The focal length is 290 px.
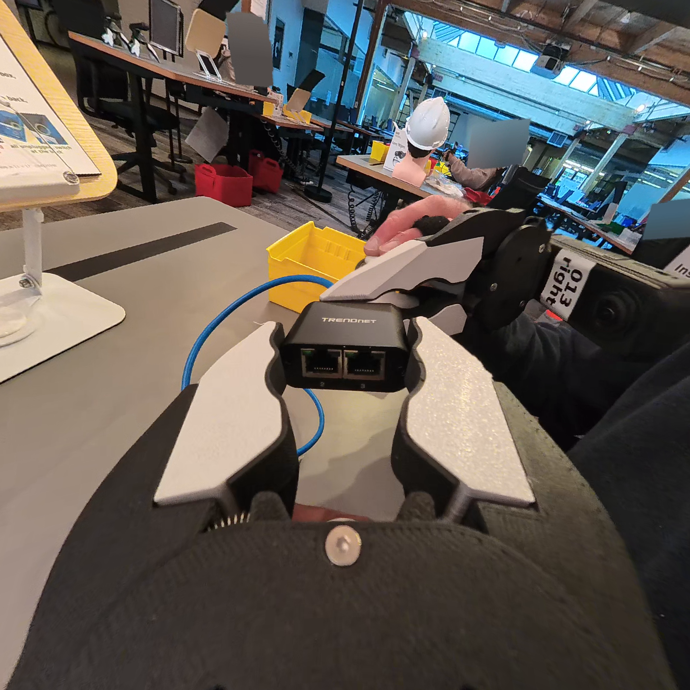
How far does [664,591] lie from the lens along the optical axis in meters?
0.177

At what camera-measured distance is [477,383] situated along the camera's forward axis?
89 mm

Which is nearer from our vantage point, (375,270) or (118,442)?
(375,270)

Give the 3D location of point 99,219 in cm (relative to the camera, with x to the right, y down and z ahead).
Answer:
(-50.2, -25.6, 59.1)

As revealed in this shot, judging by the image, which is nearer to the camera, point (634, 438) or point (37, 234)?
point (634, 438)

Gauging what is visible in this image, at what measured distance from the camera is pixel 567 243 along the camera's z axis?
0.193m

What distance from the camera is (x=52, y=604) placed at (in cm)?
4.6

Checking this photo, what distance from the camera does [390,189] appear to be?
1699 mm

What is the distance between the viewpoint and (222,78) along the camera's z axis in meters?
2.393

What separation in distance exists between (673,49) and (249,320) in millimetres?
7762

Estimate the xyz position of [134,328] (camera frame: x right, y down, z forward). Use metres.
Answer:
(-0.296, -0.023, 0.407)

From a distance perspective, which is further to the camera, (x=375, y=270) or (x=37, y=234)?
(x=37, y=234)

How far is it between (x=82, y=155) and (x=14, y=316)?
21.1 centimetres

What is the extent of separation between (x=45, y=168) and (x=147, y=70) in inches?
90.14

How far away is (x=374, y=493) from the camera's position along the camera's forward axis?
327mm

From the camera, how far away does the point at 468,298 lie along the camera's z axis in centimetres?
20.0

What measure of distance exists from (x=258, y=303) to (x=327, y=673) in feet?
1.747
